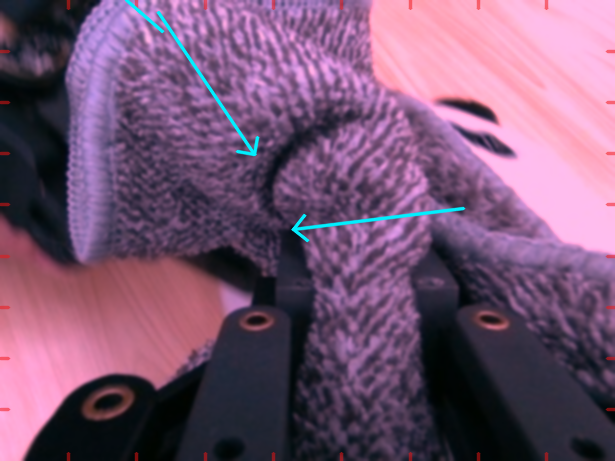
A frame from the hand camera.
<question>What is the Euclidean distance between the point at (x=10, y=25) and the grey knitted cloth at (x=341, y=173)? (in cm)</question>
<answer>9.5</answer>
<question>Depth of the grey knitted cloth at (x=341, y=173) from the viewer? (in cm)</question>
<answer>7.9</answer>
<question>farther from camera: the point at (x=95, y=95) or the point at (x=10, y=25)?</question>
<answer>point at (x=10, y=25)</answer>
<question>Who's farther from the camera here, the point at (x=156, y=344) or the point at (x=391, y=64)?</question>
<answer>point at (x=391, y=64)</answer>
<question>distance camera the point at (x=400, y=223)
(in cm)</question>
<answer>8.0</answer>
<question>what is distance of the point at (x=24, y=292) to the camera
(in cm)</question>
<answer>20.9</answer>
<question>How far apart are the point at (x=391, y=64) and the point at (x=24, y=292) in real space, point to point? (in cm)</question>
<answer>24.7</answer>
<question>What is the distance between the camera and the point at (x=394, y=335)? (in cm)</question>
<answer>7.1</answer>
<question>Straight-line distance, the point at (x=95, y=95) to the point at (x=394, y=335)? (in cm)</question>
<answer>7.1</answer>
